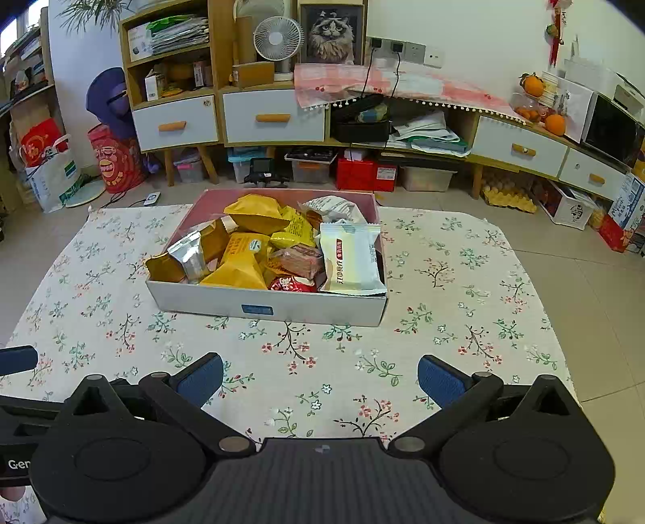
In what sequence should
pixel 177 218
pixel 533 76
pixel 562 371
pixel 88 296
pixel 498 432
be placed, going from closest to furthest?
pixel 498 432 < pixel 562 371 < pixel 88 296 < pixel 177 218 < pixel 533 76

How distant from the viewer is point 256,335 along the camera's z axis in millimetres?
292

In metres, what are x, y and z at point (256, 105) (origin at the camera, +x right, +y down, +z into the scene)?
(-0.233, -0.619, 0.878)

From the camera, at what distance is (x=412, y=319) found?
0.31m

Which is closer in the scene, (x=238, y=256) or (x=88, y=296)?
(x=238, y=256)

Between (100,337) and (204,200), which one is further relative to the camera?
(204,200)

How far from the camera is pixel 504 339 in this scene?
294mm

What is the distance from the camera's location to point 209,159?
1.07 metres

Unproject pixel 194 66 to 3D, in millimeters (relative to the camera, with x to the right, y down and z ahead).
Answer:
(-510, -861, 862)

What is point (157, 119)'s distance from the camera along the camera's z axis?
2.886 ft

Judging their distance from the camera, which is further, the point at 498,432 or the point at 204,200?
the point at 204,200

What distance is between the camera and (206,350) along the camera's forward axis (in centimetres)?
28.1

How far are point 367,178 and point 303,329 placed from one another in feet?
3.00

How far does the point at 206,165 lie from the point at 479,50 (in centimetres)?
126.8

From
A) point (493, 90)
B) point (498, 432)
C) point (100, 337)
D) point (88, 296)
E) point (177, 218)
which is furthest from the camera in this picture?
point (493, 90)

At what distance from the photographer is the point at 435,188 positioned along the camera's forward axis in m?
1.12

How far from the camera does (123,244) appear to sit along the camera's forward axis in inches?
15.68

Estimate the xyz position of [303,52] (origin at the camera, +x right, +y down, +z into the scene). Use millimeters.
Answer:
(-80, -922, 922)

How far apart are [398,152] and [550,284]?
722 mm

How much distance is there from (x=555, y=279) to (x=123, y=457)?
3.867ft

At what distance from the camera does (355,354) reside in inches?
11.11

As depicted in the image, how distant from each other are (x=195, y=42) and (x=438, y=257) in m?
1.01

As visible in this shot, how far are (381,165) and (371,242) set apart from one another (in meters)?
0.87
